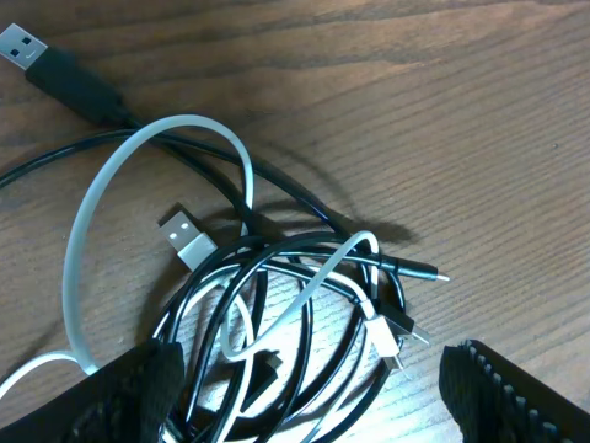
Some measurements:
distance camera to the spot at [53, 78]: 14.1 cm
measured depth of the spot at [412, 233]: 18.9 cm
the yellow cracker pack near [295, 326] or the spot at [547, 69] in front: not in view
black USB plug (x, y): [21, 49]
